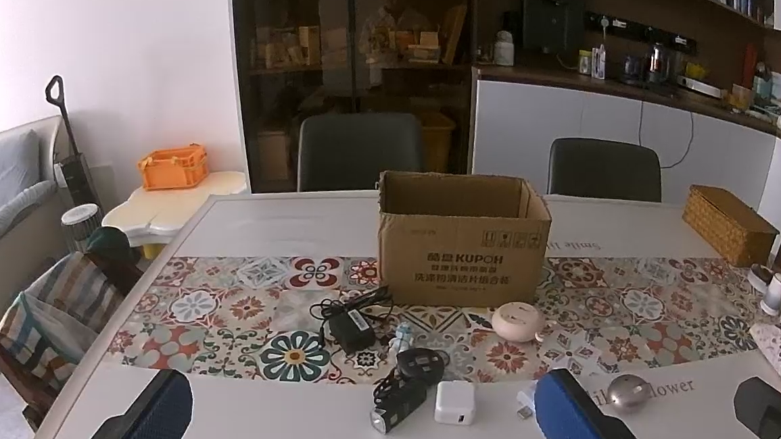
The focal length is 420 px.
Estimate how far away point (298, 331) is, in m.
0.567
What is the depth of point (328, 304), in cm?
59.2
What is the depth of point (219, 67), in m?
1.678
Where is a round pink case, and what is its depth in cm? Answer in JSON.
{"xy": [516, 319], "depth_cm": 52.1}
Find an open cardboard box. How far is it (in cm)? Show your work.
Position in the image: (462, 245)
Edges: (376, 237), (547, 243)
Span in the image = √((547 - 376)² + (243 - 237)²) = 171 px
Real span ≈ 23.2 cm
Distance from the camera = focal length × real span / span in the image = 420 × 23.2 / 171 = 57.0 cm
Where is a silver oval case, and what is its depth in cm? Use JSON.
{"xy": [627, 394], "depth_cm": 40.0}
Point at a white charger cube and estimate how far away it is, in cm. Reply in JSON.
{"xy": [453, 402], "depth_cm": 42.0}
